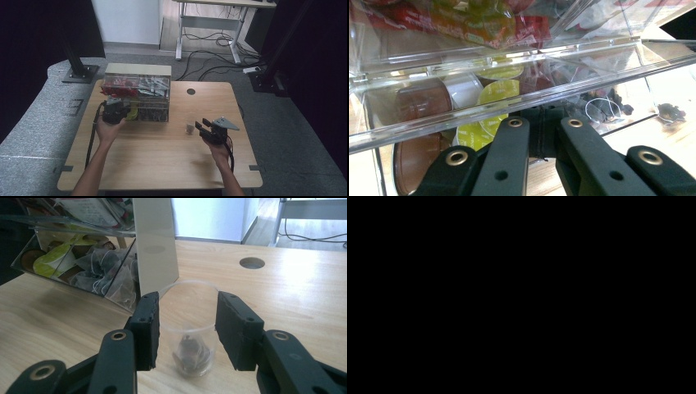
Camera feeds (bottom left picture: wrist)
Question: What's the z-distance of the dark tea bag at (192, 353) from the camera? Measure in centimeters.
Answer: 17.0 cm.

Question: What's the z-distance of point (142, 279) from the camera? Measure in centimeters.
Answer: 26.4 cm.

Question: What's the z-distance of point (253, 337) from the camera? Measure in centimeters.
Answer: 7.3 cm.

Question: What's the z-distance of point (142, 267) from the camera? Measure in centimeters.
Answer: 25.5 cm.

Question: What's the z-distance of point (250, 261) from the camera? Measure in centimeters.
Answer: 38.0 cm.

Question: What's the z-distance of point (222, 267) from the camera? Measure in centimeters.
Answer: 37.4 cm.

